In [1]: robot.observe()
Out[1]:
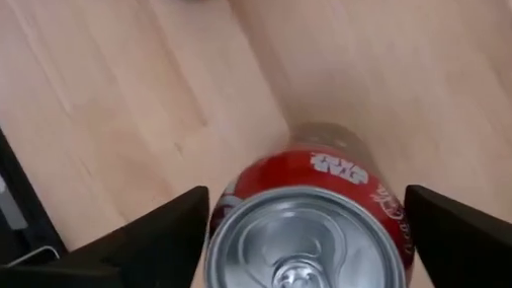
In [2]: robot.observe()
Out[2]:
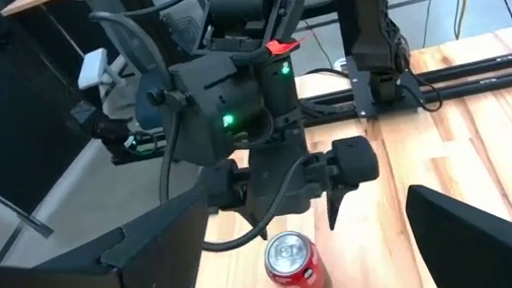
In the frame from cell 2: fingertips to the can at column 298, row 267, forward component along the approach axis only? ~7.6 inches
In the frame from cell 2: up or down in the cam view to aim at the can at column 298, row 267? down
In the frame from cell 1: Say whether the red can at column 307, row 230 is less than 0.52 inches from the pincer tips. no
